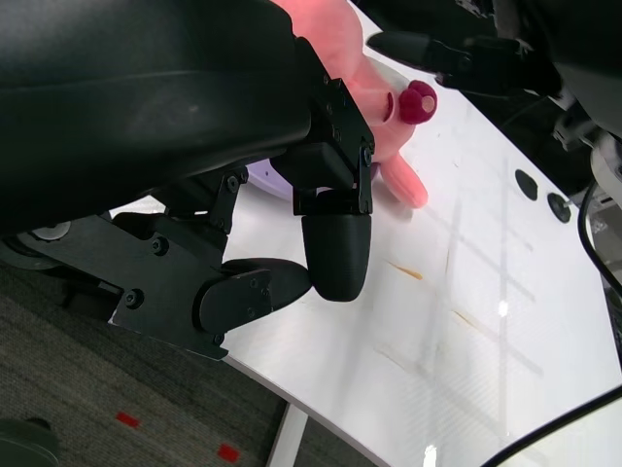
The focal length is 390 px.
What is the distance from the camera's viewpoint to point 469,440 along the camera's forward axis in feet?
1.098

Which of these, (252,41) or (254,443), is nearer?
(252,41)

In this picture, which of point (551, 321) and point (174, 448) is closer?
point (551, 321)

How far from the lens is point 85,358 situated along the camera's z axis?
79.0cm

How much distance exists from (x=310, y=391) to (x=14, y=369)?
2.429 feet

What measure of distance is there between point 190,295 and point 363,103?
242 mm

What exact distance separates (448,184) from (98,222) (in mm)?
479

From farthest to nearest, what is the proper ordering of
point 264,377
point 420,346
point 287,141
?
point 420,346 > point 264,377 > point 287,141

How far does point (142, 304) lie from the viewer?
0.081 meters

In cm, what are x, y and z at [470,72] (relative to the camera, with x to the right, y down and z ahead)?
(8.9, -9.3, 22.0)

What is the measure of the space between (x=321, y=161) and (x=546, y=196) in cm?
67.9

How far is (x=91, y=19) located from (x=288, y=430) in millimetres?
993

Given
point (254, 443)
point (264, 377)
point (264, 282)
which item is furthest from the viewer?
point (254, 443)

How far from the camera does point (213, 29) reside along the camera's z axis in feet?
0.217

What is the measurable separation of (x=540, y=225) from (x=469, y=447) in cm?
39.7

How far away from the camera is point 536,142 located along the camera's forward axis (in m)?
0.987

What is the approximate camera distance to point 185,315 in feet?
0.299

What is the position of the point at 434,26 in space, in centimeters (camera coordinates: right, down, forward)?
(26.3, -45.9, 84.9)

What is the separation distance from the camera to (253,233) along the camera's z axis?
297 millimetres

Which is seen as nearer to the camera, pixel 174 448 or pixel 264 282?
pixel 264 282

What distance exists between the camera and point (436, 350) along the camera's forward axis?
0.360 meters

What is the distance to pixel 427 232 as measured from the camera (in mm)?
428

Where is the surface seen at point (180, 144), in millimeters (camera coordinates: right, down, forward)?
(-22, -14, 62)
